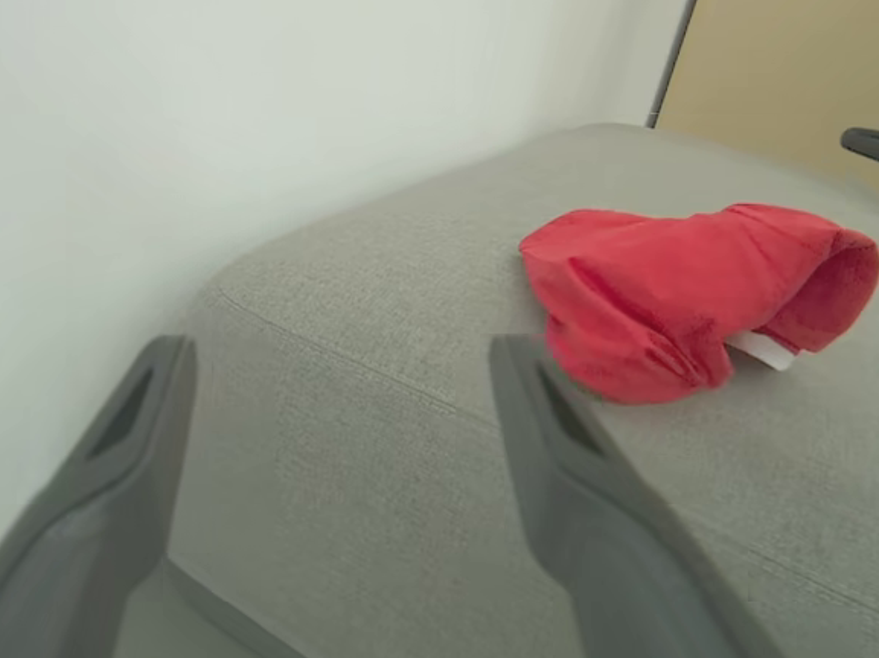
<question>How long would the plain red cloth @ (652, 285) be if I held it up to a ruler? Round it.</question>
<answer>17 centimetres</answer>
<question>What's the camera depth reading for the plain red cloth @ (652, 285)? Round it.</question>
<answer>39 centimetres</answer>
<question>6.6 centimetres wide hole, the plain red cloth @ (652, 285) pass or not</question>
<answer>no</answer>
